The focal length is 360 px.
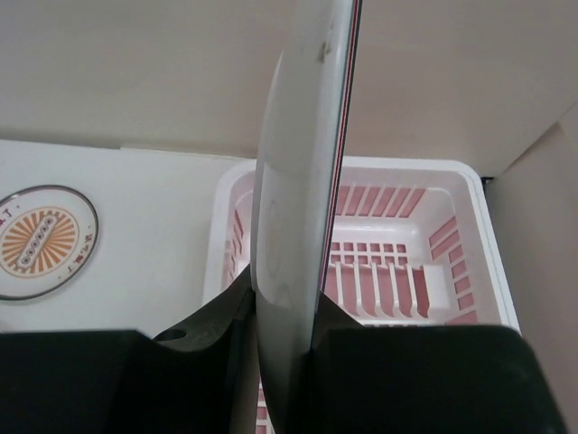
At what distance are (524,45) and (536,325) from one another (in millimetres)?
378

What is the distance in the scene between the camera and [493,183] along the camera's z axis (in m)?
0.642

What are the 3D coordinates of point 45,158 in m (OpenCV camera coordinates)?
(-0.407, -0.101, 0.585)

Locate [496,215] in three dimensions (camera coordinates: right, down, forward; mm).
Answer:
(363, -7, 626)

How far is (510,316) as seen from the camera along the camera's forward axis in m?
0.356

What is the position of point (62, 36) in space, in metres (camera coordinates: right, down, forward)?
(-0.275, -0.220, 0.425)

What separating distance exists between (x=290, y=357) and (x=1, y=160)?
2.291 feet

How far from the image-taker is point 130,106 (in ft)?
1.722

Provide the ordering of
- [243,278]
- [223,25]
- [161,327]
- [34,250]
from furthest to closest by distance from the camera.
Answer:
[34,250] > [161,327] > [223,25] > [243,278]

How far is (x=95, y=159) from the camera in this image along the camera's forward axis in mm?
590

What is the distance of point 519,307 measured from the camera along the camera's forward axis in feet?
1.794

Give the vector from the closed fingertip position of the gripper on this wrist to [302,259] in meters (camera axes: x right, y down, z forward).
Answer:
(0.008, -0.010, -0.066)

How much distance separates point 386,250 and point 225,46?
0.350 m

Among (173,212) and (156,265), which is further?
(173,212)

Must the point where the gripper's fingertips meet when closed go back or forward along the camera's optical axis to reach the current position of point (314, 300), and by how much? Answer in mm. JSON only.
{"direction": "back", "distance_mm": 57}

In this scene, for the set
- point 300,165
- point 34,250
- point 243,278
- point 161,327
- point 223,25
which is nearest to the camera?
point 300,165

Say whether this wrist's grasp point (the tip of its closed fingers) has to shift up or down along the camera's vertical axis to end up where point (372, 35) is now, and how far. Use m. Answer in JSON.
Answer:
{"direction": "up", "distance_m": 0.227}

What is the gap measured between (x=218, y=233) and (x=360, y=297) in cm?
22.6

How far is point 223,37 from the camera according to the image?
1.357ft

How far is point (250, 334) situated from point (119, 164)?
0.579 m

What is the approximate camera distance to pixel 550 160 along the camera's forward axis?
510 millimetres

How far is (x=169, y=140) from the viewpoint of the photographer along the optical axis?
592mm

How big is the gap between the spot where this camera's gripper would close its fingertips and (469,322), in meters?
0.346

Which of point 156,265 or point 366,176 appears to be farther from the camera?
point 156,265

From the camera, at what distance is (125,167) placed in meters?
0.586

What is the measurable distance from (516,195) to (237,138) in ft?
1.533
